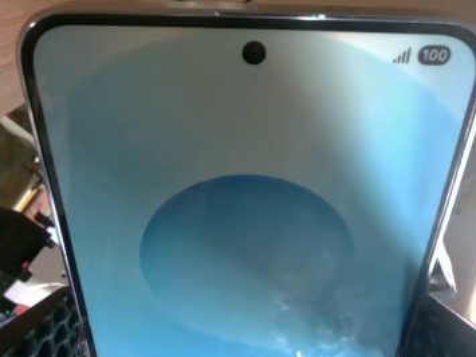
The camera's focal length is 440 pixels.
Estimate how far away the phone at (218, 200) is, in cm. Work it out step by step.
Physical span ≈ 6.9 cm
Opposite edges: (51, 200), (451, 200)
Span in pixels = 451 − 51 = 400 px
Depth = focal length × physical span ÷ span in pixels = 440 × 6.9 ÷ 400 = 7.6 cm
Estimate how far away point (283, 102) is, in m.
0.067
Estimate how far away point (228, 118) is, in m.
0.069
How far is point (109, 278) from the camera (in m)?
0.083
